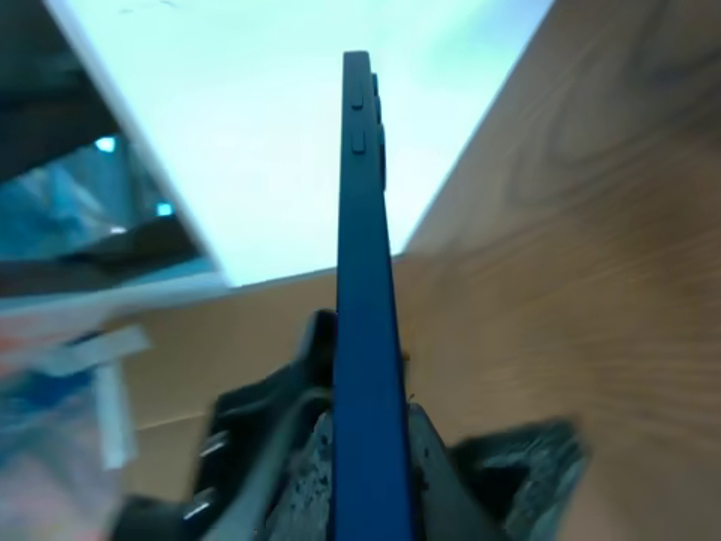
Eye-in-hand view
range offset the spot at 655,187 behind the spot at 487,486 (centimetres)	13.1
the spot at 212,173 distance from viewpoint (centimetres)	53.1
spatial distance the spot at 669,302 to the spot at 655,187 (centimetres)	8.0
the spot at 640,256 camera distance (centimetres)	35.1
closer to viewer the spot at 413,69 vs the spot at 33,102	spot at 413,69
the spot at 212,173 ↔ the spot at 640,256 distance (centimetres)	41.7
